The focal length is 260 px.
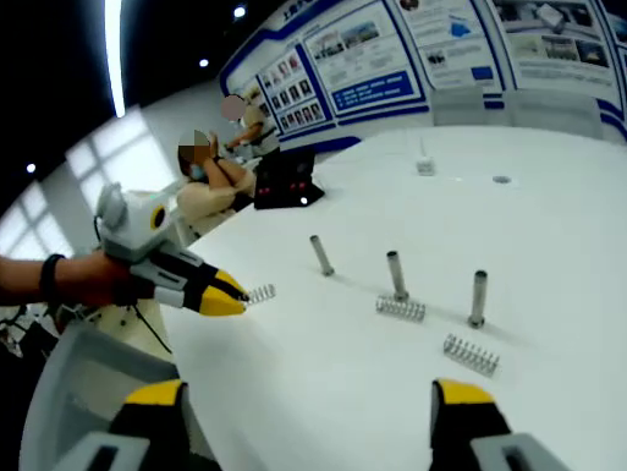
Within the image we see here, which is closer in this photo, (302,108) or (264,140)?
(264,140)

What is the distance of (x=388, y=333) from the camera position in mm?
224

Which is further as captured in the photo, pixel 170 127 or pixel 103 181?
pixel 170 127

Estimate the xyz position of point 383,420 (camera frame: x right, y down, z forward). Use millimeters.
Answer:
(53, 136, 151)

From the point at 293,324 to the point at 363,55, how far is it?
8.541 feet

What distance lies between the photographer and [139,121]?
3.387 meters

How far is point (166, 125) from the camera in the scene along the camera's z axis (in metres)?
3.699

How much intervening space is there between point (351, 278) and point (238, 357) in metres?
0.168

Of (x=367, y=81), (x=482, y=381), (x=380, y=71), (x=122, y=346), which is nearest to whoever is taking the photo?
(x=482, y=381)

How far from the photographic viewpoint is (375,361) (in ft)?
0.661

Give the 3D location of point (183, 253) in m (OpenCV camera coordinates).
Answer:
(-0.153, 0.019, 0.276)

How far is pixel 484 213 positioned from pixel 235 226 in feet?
1.957

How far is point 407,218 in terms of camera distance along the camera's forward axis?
1.288ft

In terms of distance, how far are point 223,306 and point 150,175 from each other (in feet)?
14.683

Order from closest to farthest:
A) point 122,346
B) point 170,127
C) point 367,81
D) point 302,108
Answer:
1. point 122,346
2. point 367,81
3. point 302,108
4. point 170,127

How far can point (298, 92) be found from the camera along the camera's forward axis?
9.648ft

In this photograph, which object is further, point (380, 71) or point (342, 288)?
point (380, 71)

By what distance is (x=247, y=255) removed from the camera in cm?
49.4

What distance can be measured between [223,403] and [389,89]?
2587mm

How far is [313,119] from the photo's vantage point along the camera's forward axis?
307.5 cm

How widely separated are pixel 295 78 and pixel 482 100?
7.452ft

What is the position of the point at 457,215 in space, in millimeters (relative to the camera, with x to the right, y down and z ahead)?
(218, -35, 346)

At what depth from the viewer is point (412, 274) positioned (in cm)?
28.1
